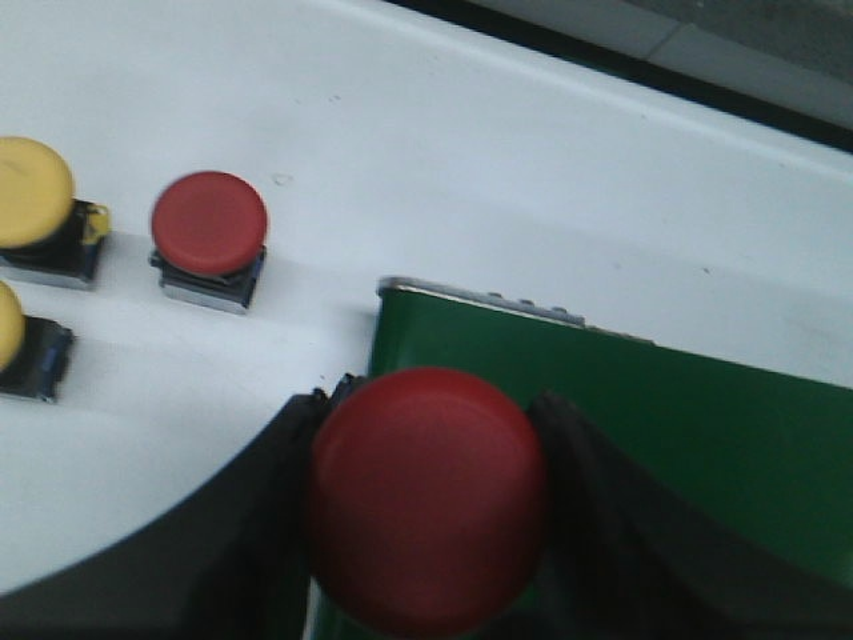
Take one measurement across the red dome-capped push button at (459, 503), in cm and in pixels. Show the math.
True span ≈ 3.7 cm
Edge pixels: (307, 503), (545, 503)
Apparent span = 545 - 307 = 238 px
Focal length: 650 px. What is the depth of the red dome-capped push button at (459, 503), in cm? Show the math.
Depth = focal length * true span / apparent span = 650 * 3.7 / 238 = 10.1 cm
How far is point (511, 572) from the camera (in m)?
0.10
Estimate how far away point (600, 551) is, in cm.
8.5
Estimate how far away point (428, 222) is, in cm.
32.9
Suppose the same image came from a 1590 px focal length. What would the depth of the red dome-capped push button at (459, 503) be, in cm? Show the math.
Depth = focal length * true span / apparent span = 1590 * 3.7 / 238 = 24.7 cm
